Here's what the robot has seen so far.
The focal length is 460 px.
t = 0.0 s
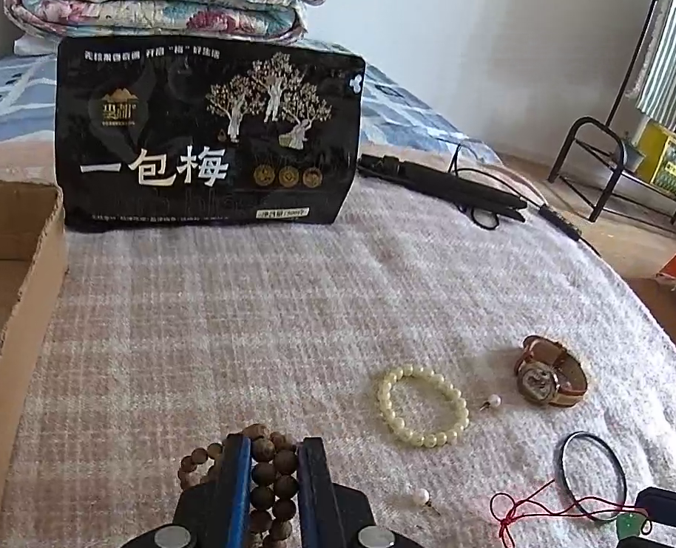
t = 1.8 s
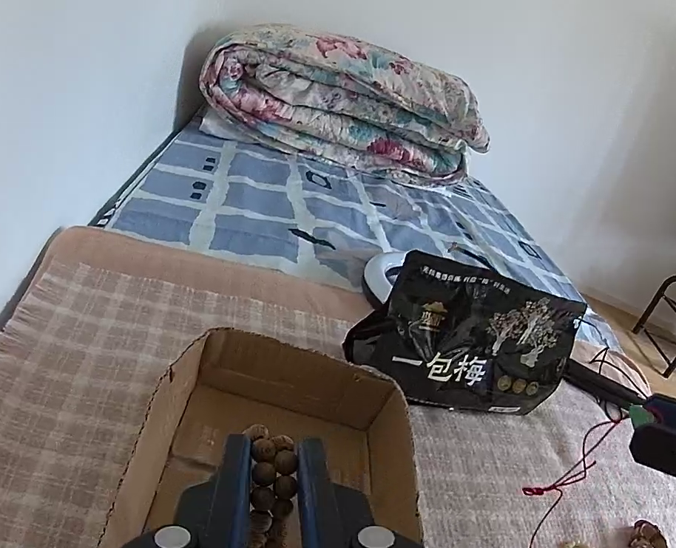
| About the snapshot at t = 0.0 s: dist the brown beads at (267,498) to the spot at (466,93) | 1974 mm |
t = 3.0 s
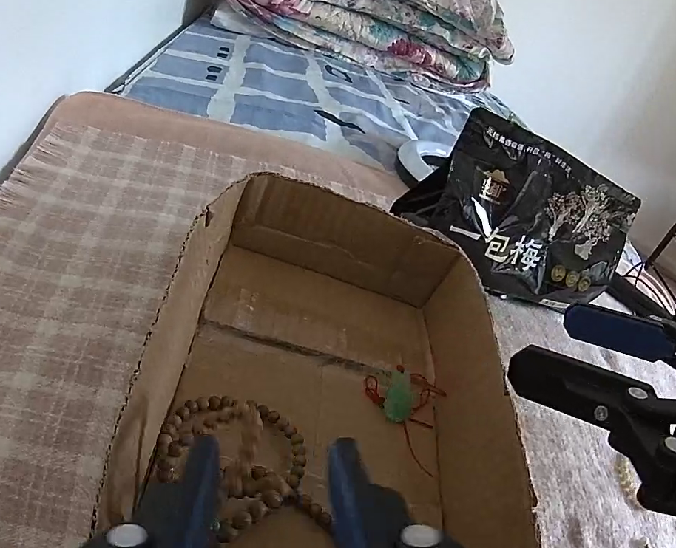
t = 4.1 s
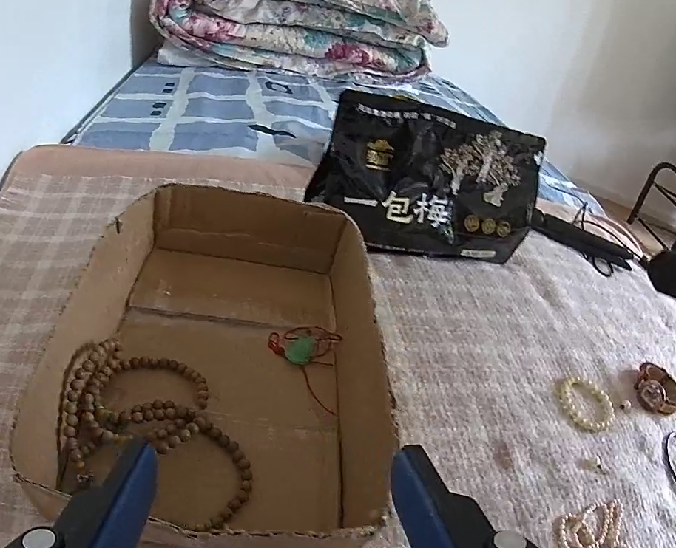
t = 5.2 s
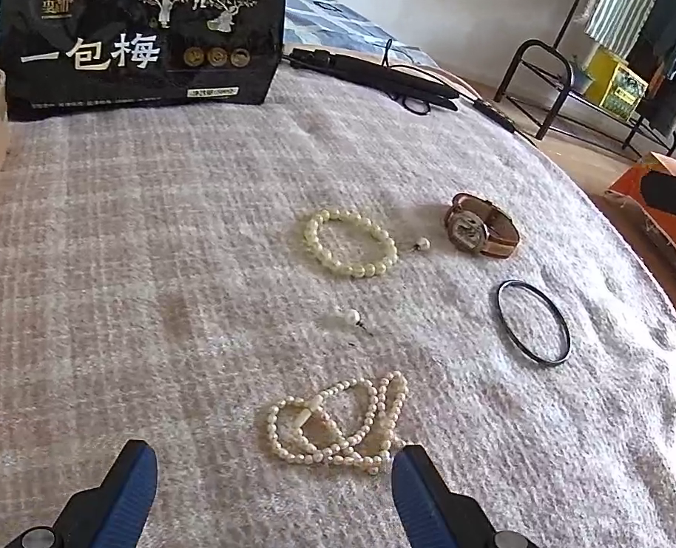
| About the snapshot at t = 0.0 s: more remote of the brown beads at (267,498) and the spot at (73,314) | the spot at (73,314) |
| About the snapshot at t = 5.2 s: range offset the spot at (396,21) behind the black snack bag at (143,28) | 1426 mm |
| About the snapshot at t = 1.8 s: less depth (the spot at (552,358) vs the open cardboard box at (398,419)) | the open cardboard box at (398,419) |
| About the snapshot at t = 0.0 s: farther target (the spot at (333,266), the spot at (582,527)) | the spot at (333,266) |
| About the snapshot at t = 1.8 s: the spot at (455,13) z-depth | 1375 mm |
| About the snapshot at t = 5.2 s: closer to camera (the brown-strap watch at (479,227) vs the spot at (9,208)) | the spot at (9,208) |
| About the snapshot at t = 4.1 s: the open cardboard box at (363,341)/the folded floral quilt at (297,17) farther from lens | the folded floral quilt |
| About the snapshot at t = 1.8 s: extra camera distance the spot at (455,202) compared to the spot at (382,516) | 955 mm |
